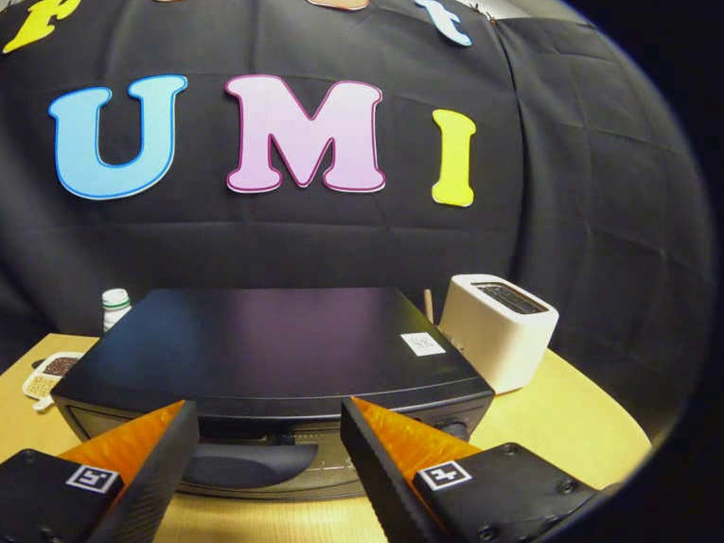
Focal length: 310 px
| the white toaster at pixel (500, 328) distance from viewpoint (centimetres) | 42 |
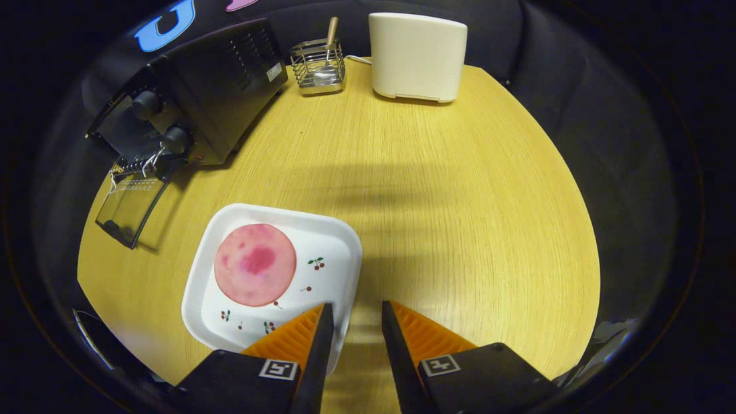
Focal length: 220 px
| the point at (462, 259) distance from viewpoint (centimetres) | 16 |
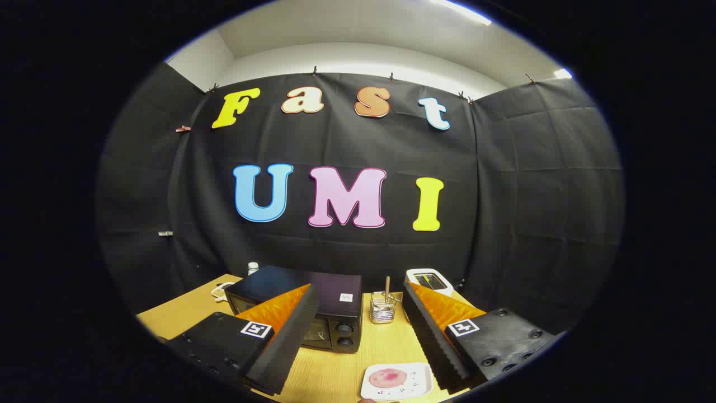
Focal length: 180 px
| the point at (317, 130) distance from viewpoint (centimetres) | 83 |
